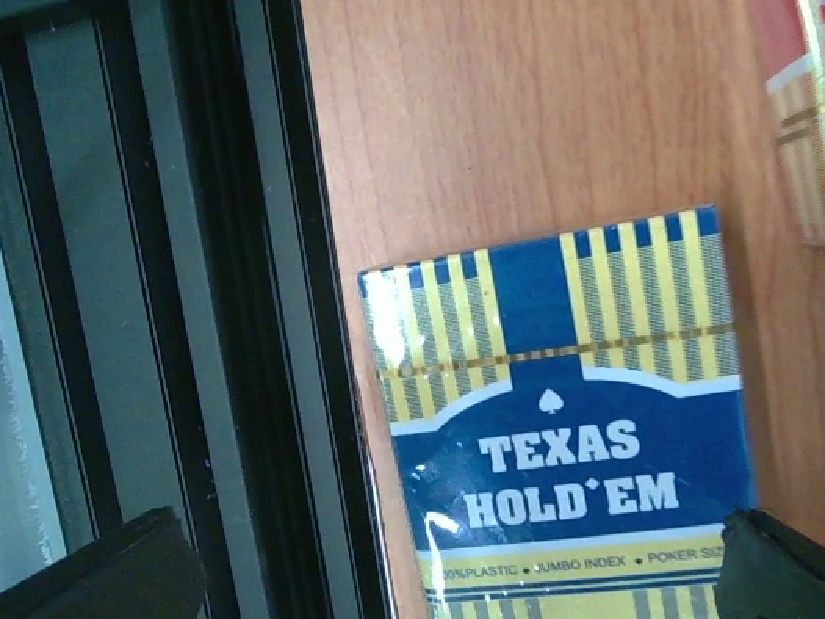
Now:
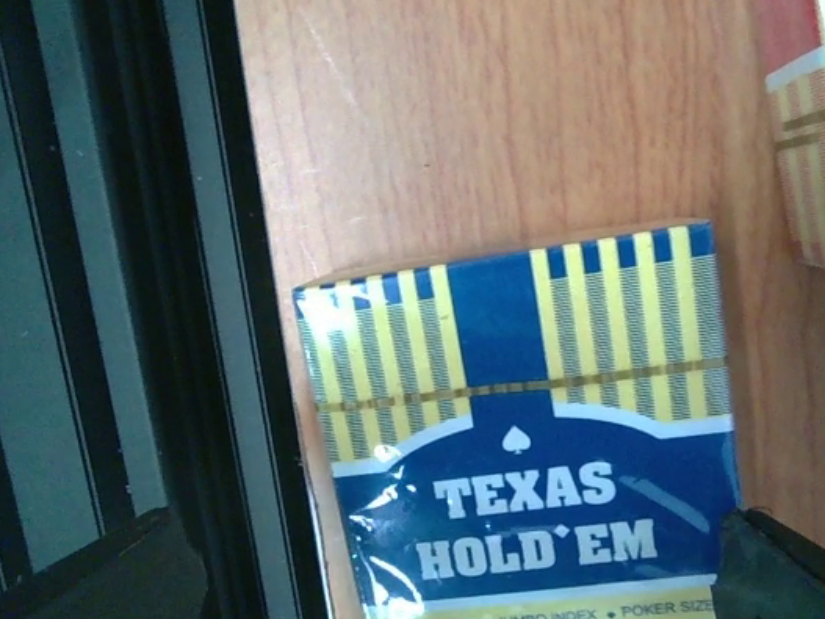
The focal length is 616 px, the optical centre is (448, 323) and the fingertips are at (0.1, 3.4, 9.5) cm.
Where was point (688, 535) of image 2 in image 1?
[706, 486]
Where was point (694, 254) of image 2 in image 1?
[702, 234]
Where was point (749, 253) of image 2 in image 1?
[757, 236]
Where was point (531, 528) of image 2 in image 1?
[565, 481]
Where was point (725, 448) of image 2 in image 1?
[735, 405]
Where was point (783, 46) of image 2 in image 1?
[777, 55]
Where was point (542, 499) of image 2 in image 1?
[574, 454]
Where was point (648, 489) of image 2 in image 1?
[669, 444]
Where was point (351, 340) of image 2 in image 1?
[407, 315]
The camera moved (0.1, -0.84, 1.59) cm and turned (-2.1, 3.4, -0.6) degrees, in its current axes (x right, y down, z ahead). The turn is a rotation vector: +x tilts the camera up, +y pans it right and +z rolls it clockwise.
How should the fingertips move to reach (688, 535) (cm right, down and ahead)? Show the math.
Match in image 1: (706, 486)
Lens distortion: small
With the camera's turn undone = (706, 486) rotated by (2.1, -3.4, 0.6) degrees = (660, 461)
Parallax in y = 461 - 535 = -74 px
Pixels from centre = 461 - 323 = 138 px
Depth = (focal length · move down - pixels from centre · move ahead) / parallax = (616 · (-0.84) - 138 · 1.59) / (-74) = (-517.44 - 219.42) / (-74) = -736.86 / (-74) = 10.0 cm
Right of the camera = (x - centre x) · depth / focal length = (688 - 448) · 10.0 / 616 = 3.9 cm
Down from the camera = (y - centre y) · depth / focal length = (535 - 323) · 10.0 / 616 = 3.4 cm
Offset = (right, down, depth) - fingertips = (3.9, 3.4, 10.0) - (0.1, 3.4, 9.5) = (3.8, 0.0, 0.5) cm
If I closed now, would that point be between the fingertips? maybe
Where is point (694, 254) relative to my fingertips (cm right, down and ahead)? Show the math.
Match in image 1: (702, 234)
Lens distortion: small
With the camera's turn undone = (702, 234) rotated by (2.1, -3.4, 0.6) degrees = (663, 216)
Parallax in y = 216 - 254 = -38 px
Pixels from centre = 216 - 323 = -107 px
Depth = (focal length · move down - pixels from centre · move ahead) / parallax = (616 · (-0.84) - (-107) · 1.59) / (-38) = (-517.44 - (-170.13)) / (-38) = -347.31 / (-38) = 9.1 cm
Right of the camera = (x - centre x) · depth / focal length = (694 - 448) · 9.1 / 616 = 3.6 cm
Down from the camera = (y - centre y) · depth / focal length = (254 - 323) · 9.1 / 616 = -1.0 cm
Offset = (right, down, depth) - fingertips = (3.6, -1.0, 9.1) - (0.1, 3.4, 9.5) = (3.5, -4.4, -0.4) cm
If I closed now, would that point be between the fingertips? no
